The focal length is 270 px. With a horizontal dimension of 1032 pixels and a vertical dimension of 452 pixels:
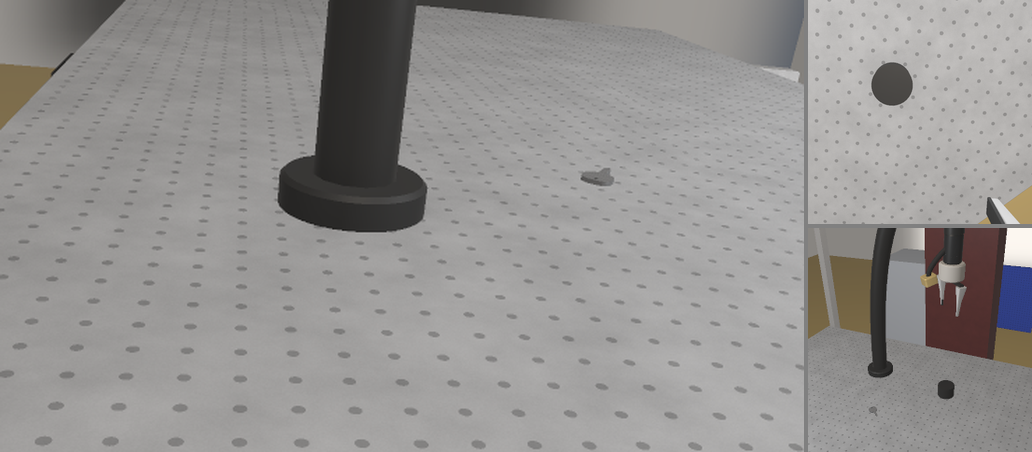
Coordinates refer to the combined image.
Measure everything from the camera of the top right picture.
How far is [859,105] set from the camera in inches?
14.94

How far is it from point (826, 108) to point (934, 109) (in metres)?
0.15

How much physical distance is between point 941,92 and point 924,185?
14.7 cm

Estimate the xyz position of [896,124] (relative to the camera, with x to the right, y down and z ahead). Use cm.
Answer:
(-3.4, 1.8, 39.2)

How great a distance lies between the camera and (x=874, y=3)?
0.35 m

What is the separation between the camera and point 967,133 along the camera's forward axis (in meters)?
0.41

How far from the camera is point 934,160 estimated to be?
1.350 feet

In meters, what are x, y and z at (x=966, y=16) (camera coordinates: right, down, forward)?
(0.061, -0.126, 0.363)

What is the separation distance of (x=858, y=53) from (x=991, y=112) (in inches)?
8.07

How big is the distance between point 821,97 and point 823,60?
0.168ft

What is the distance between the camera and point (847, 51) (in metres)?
0.36

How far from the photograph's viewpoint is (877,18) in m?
0.35

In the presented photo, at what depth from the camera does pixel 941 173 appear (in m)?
0.42

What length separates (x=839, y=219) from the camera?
16.63 inches

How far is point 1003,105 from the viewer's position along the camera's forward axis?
0.40 meters

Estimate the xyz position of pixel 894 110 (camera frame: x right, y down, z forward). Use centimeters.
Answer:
(-3.7, -0.2, 38.6)

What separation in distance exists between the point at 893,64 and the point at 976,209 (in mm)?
267
